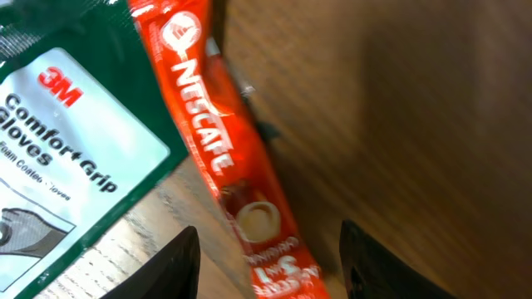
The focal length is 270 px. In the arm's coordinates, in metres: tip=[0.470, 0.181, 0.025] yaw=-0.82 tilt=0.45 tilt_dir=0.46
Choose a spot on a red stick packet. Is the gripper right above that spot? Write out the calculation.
Red stick packet: at (209, 112)
Where the gripper would land: (257, 231)
Error right in the image ≈ -0.021 m
Error up in the image ≈ 0.050 m
Image right, in the arm's axes = (cos(yaw), sin(yaw)) = (cos(-0.82), sin(-0.82)) = (0.682, -0.731)
Image up, in the arm's axes = (-sin(yaw), cos(yaw)) = (0.731, 0.682)
Move = error right · image right + error up · image up = -0.021 · (0.682, -0.731) + 0.050 · (0.731, 0.682) = (0.022, 0.049) m
Goal = tip + move = (0.470, 0.181) + (0.022, 0.049) = (0.492, 0.230) m
Distance to move = √(0.022² + 0.049²) = 0.054 m
Lined up (within 0.02 m)? 0.054 ≥ 0.02, so no
